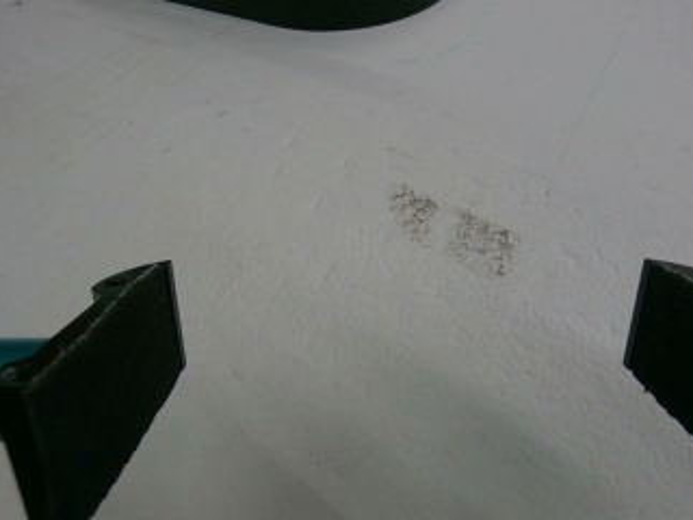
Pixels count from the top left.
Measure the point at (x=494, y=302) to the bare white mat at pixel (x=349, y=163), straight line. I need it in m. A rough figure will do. 0.08
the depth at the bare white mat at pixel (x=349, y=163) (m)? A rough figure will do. 0.19
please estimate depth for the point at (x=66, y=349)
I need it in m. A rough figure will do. 0.06
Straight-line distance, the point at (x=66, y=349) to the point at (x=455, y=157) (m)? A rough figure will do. 0.16
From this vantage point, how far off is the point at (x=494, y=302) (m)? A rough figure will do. 0.15
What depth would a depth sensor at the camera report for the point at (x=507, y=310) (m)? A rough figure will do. 0.15
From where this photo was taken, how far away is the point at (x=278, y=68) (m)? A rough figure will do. 0.24
